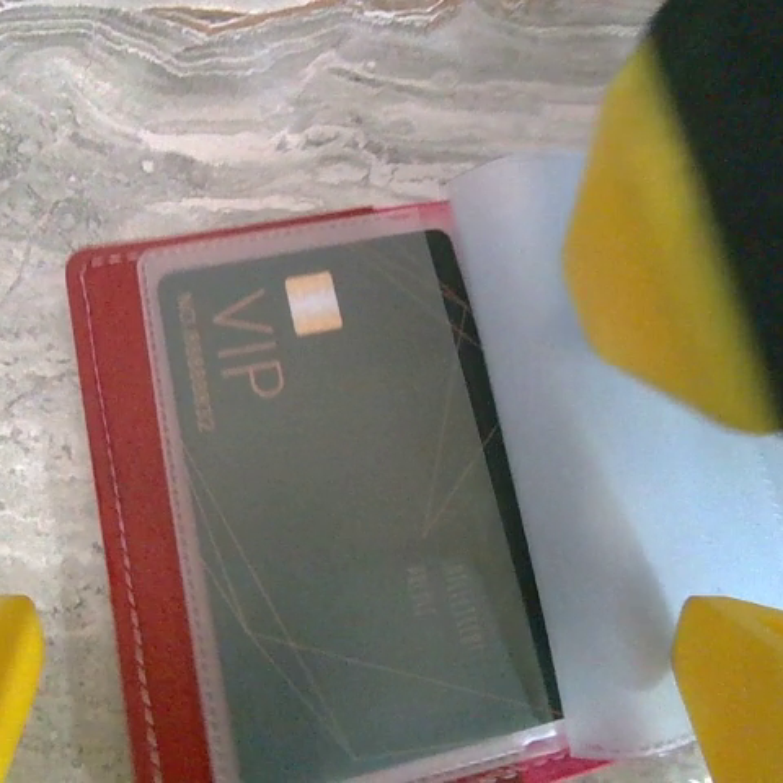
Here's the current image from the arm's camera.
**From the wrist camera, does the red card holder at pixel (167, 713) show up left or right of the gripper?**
left

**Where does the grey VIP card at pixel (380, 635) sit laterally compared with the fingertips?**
right 0.4 centimetres

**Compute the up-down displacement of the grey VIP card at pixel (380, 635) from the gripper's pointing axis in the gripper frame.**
down 0.8 centimetres

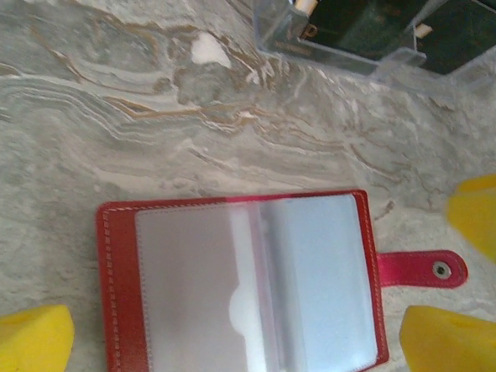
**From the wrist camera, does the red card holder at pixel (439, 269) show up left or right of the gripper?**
right

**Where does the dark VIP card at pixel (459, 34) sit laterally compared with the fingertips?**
right 15.0 centimetres

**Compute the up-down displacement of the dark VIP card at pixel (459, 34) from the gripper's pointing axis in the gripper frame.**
up 7.8 centimetres

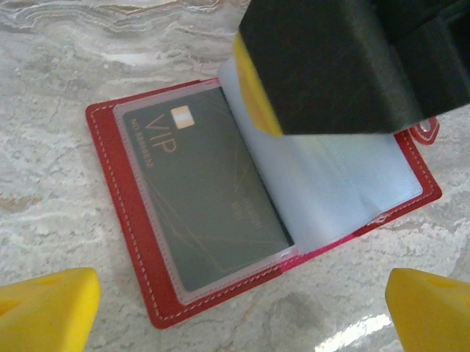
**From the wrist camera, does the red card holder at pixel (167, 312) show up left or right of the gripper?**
left

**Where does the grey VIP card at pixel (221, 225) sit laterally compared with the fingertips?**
left 0.9 centimetres

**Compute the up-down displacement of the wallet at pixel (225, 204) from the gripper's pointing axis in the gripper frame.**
up 0.3 centimetres

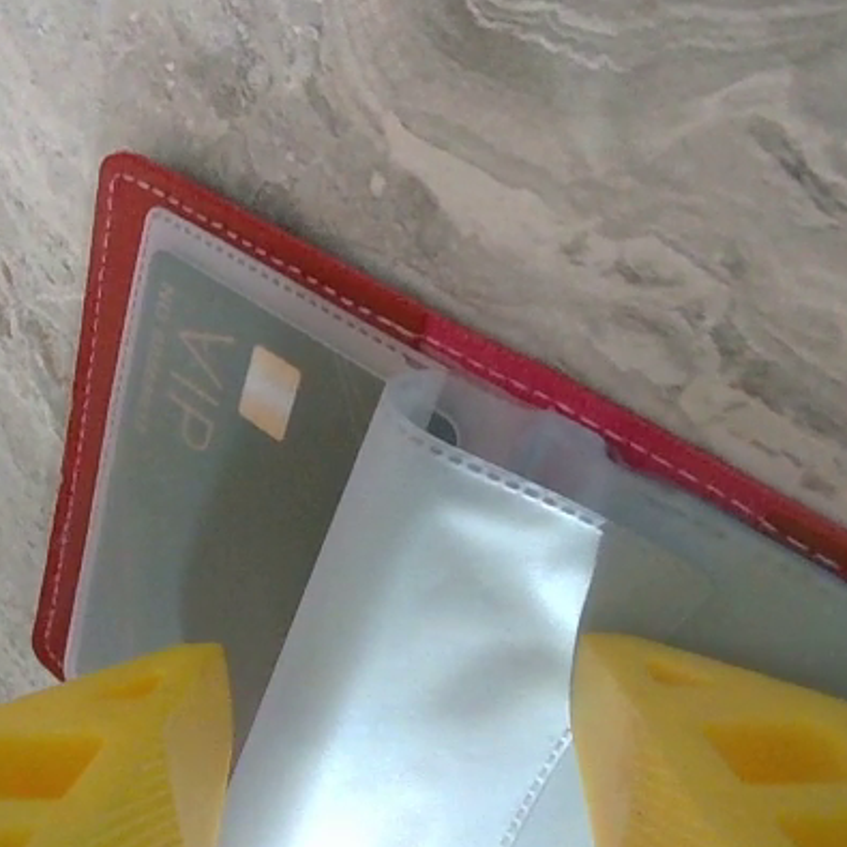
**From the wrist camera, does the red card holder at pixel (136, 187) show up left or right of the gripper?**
left

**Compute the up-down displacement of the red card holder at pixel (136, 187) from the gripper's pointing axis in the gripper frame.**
up 4.1 centimetres

